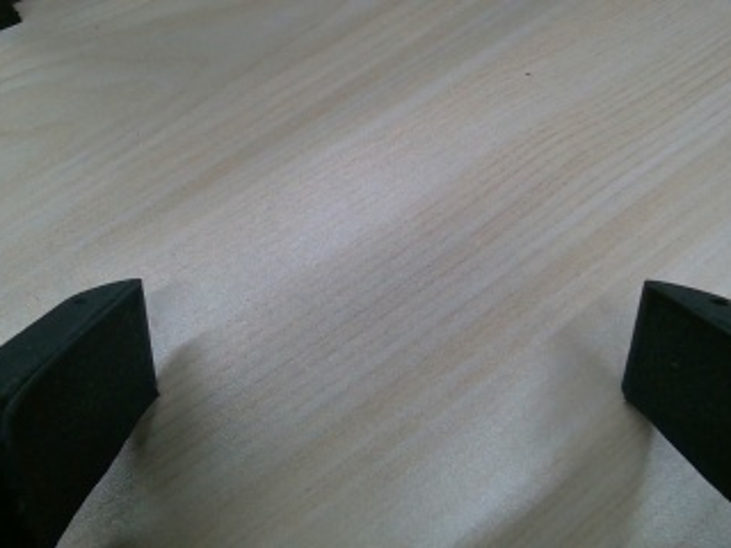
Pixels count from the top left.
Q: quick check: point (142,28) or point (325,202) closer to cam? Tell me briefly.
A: Point (325,202), by the look of it.
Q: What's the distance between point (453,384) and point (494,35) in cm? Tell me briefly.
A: I'd say 13.6 centimeters.
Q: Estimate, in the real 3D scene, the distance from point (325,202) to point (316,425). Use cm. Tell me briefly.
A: Roughly 6.7 centimeters in a straight line.
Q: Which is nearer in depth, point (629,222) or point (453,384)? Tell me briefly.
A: I'd say point (453,384).
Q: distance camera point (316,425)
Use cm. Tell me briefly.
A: Around 12.2 centimeters.
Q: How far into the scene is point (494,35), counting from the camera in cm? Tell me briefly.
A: 18.9 centimeters or so.
